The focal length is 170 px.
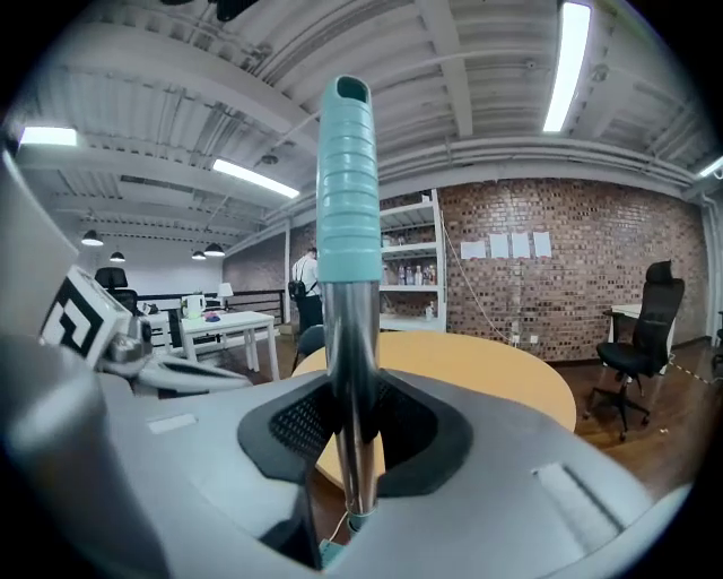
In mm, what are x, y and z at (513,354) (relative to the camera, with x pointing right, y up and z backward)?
(677, -305, -575)

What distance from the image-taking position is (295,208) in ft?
10.041

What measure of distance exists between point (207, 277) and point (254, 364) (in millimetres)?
5141

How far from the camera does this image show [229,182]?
2.301 m

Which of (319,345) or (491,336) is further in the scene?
(491,336)

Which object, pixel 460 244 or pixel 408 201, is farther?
pixel 408 201

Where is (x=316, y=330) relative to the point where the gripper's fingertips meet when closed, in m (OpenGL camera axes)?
(-0.294, -0.258, -1.029)

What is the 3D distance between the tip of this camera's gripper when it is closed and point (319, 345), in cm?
109.9

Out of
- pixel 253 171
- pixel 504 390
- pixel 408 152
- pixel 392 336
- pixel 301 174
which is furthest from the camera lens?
pixel 301 174

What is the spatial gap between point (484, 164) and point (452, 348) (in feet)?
8.010

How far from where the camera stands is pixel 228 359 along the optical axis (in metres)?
2.106

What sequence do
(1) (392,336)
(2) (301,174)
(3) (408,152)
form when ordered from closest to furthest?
(1) (392,336), (3) (408,152), (2) (301,174)

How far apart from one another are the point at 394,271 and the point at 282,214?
2657 mm

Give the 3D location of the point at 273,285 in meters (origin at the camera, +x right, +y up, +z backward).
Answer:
(-2.195, 0.003, -4.055)

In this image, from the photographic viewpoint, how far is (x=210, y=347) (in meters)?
2.258

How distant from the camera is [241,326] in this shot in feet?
4.269

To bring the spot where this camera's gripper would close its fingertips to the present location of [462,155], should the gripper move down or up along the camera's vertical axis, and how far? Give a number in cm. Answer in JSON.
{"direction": "up", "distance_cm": 159.7}

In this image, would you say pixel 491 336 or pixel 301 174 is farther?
pixel 301 174

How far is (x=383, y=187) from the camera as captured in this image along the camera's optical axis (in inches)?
96.87

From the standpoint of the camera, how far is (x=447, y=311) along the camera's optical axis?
6.748ft

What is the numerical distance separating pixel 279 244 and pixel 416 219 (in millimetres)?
3279

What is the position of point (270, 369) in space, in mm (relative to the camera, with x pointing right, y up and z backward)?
(-1218, -1131, -2020)

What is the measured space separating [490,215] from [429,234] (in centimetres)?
82.8

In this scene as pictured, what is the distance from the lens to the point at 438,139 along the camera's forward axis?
1.766 meters

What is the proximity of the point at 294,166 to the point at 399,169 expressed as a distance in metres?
1.704

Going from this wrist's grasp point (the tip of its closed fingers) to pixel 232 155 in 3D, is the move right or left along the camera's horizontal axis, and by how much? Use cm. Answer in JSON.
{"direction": "left", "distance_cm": 191.8}

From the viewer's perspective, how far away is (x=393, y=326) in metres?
1.852
